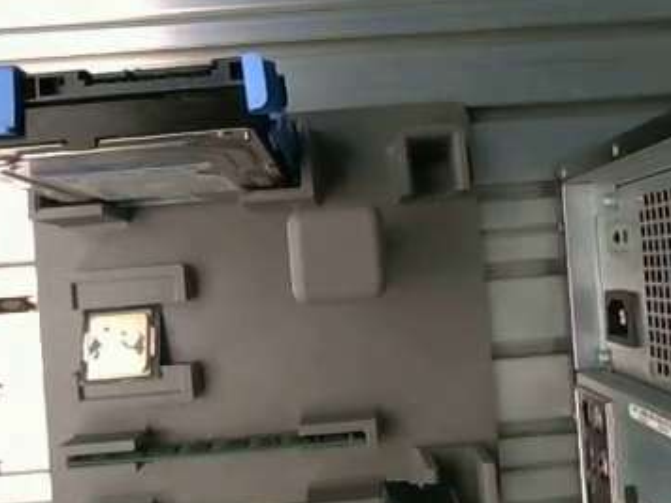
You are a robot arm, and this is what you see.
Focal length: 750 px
Range to the spot at (438, 12)?
Answer: Looks like 375 millimetres.
How far does the camera sit from the spot at (417, 138)?
Answer: Estimated at 334 millimetres.
distance from camera to the spot at (255, 215)?
Answer: 367 millimetres from the camera.
